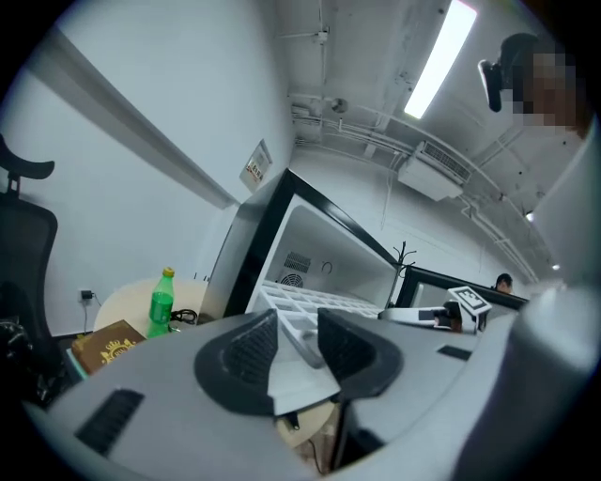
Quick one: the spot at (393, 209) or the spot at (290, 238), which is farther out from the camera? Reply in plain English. The farther one is the spot at (393, 209).
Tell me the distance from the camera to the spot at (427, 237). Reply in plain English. The spot at (427, 237) sits about 1.86 metres away.
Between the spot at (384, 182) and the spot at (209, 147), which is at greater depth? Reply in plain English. The spot at (384, 182) is further away.
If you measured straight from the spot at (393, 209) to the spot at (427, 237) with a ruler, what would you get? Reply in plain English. approx 0.76 metres
